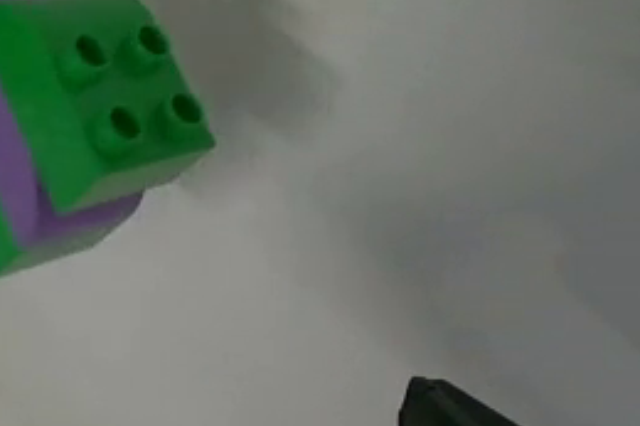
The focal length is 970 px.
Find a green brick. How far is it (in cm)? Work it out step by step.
Location: (107, 109)
Edge pixels: (19, 118), (170, 52)
Size in pixels = √((170 - 19)² + (118 - 52)²) = 165 px
Real size ≈ 3.3 cm
Distance = focal length · real size / size in pixels = 970 · 3.3 / 165 = 19.4 cm
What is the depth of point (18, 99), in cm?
19.4
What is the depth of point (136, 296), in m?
0.318
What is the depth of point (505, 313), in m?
0.221
